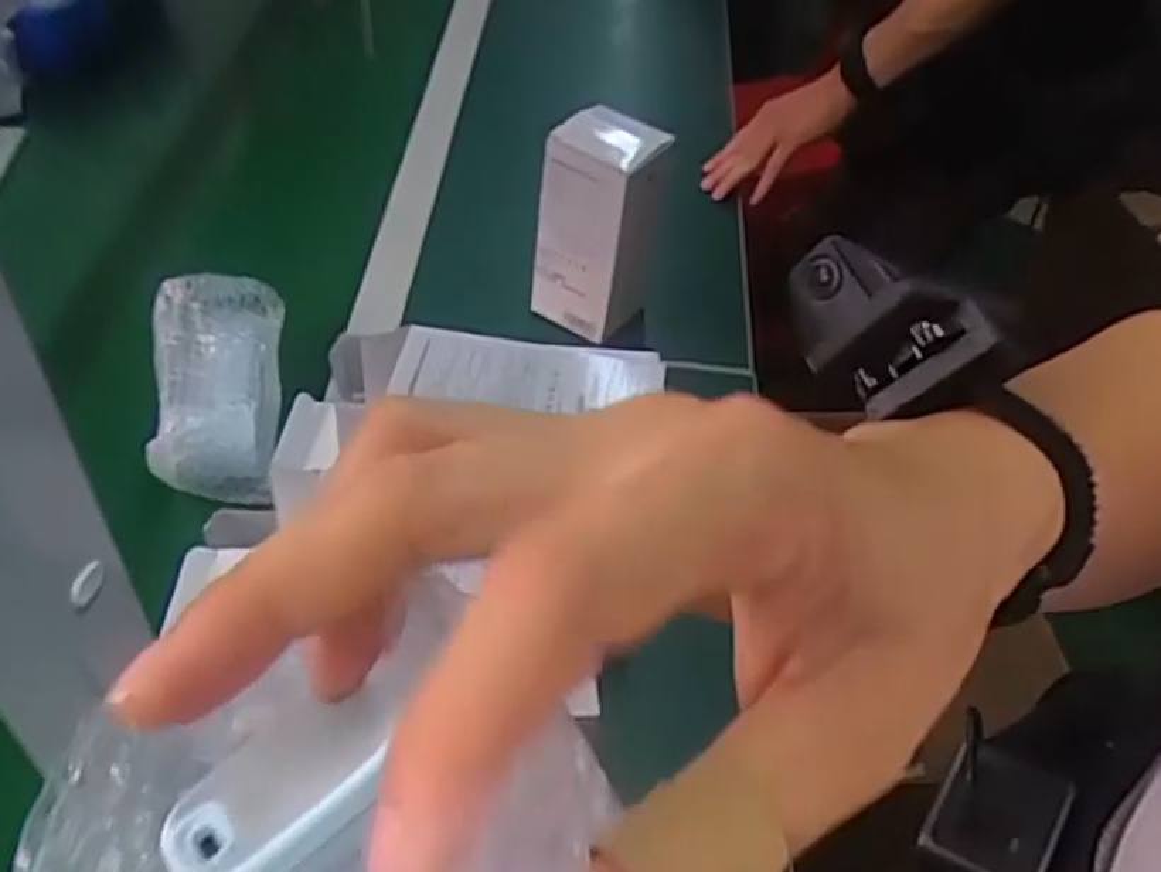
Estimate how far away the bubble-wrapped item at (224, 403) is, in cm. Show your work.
Edges: (219, 273), (209, 500)
True size: about 16.1 cm
Size in pixels = sqrt((219 - 209)^2 + (500 - 273)^2) = 227 px
Focal length: about 1010 px
Depth = focal length * true size / size in pixels = 1010 * 16.1 / 227 = 71.6 cm
